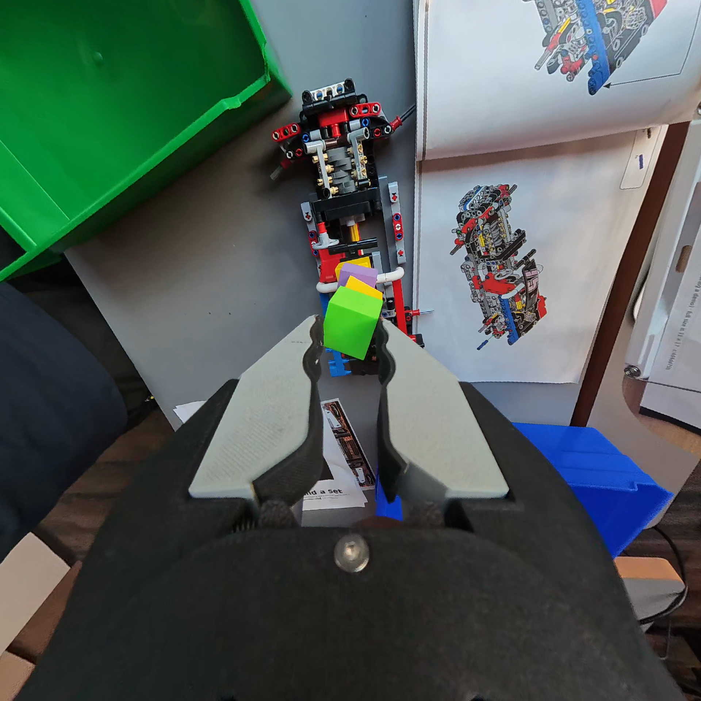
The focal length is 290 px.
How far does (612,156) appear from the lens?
23.8 centimetres

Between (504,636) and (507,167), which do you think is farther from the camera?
(507,167)

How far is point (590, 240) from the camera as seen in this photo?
272mm

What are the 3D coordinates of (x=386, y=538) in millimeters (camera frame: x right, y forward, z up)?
(6, 52, -33)

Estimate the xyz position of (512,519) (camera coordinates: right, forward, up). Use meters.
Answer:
(0.032, 0.059, -0.034)

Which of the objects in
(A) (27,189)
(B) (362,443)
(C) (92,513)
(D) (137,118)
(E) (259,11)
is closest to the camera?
(E) (259,11)

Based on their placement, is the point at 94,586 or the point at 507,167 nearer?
the point at 94,586

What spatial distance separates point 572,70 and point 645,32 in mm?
38

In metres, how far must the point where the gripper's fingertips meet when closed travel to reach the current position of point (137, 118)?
0.28

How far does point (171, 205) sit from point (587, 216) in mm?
392

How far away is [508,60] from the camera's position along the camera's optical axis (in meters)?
0.19

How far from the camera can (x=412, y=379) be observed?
0.10 meters

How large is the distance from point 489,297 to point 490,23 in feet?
0.67

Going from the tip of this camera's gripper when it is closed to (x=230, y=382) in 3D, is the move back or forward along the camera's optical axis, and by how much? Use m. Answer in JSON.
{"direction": "back", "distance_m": 0.059}

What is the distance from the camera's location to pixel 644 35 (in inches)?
7.02

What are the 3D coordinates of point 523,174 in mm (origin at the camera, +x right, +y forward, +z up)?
(148, 251, 150)

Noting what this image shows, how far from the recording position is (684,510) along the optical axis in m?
1.49

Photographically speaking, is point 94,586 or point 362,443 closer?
point 94,586

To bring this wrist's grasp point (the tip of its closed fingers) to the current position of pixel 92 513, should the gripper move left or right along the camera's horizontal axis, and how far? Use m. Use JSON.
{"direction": "left", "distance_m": 1.766}

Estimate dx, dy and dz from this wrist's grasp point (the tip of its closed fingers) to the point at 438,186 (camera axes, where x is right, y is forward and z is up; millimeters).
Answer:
(79, 110, 132)

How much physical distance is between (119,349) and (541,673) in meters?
0.49

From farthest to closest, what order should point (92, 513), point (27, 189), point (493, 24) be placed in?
point (92, 513)
point (27, 189)
point (493, 24)

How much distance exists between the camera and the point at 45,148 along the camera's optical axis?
0.901ft

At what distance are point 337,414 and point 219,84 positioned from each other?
0.37 metres

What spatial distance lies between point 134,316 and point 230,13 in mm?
310

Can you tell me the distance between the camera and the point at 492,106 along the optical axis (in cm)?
20.5

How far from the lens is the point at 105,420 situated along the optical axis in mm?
374
